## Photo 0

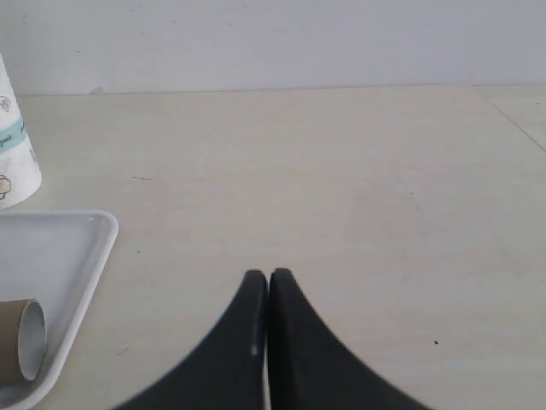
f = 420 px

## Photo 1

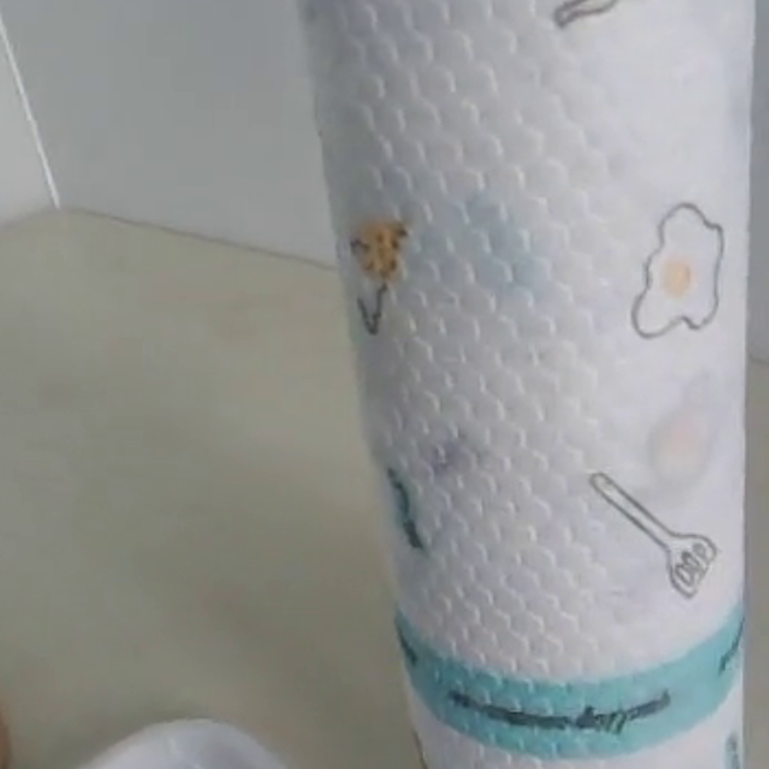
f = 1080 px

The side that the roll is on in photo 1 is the right.
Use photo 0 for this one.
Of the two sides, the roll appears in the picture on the left.
